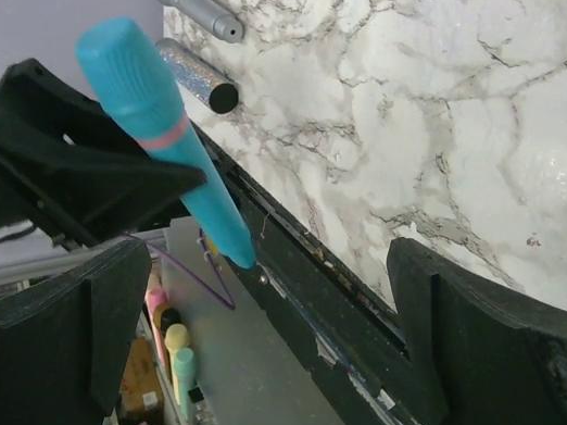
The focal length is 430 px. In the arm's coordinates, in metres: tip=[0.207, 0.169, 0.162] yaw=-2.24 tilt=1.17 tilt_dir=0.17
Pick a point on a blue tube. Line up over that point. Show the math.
Blue tube: pixel (128, 76)
Spot straight below the gripper: (522, 196)
Offset right in the picture ≈ -0.107 m
Offset up in the picture ≈ 0.063 m
Picture right, in the arm's axes = (cos(yaw), sin(yaw)) = (cos(-2.24), sin(-2.24)) = (-0.620, -0.784)
Picture up, in the arm's axes = (-sin(yaw), cos(yaw)) = (0.784, -0.620)
Move = offset right · picture right + offset up · picture up = -0.107 · (-0.620, -0.784) + 0.063 · (0.784, -0.620) = (0.116, 0.045) m
New position = tip + move = (0.207, 0.169) + (0.116, 0.045) = (0.323, 0.214) m
Length of the move = √(0.116² + 0.045²) = 0.124 m
Lined up before the move (within 0.02 m)? 0.124 ≥ 0.02, so no
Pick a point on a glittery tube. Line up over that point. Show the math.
Glittery tube: pixel (193, 74)
Spot straight below the gripper: (522, 196)
Offset right in the picture ≈ -0.410 m
Offset up in the picture ≈ 0.083 m
Picture right, in the arm's axes = (cos(yaw), sin(yaw)) = (cos(-2.24), sin(-2.24)) = (-0.620, -0.784)
Picture up, in the arm's axes = (-sin(yaw), cos(yaw)) = (0.784, -0.620)
Move = offset right · picture right + offset up · picture up = -0.410 · (-0.620, -0.784) + 0.083 · (0.784, -0.620) = (0.319, 0.270) m
New position = tip + move = (0.207, 0.169) + (0.319, 0.270) = (0.526, 0.439) m
Length of the move = √(0.319² + 0.270²) = 0.418 m
Lined up before the move (within 0.02 m)? 0.418 ≥ 0.02, so no
